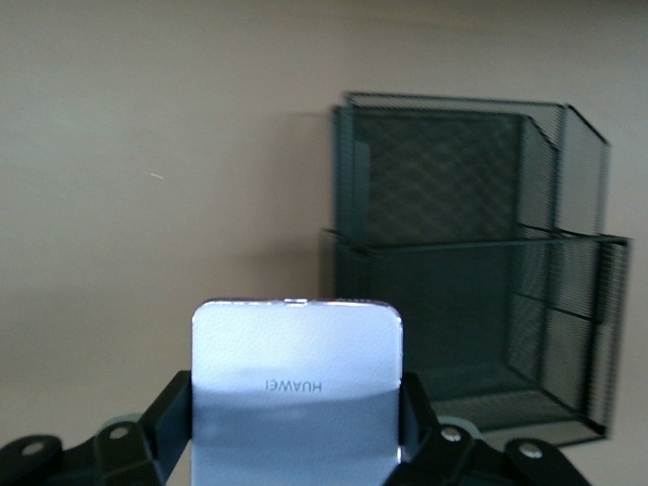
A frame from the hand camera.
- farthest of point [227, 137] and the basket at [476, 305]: basket at [476, 305]
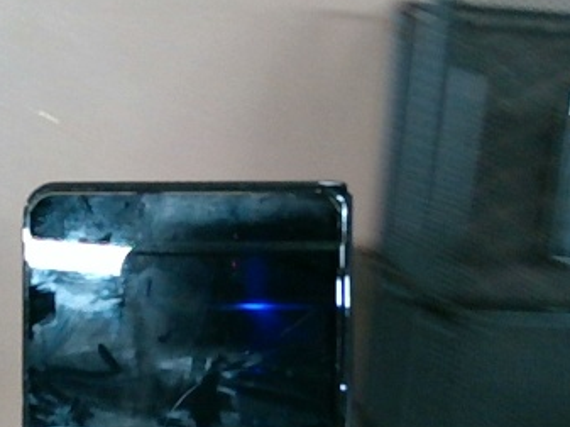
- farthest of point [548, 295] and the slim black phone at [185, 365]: point [548, 295]
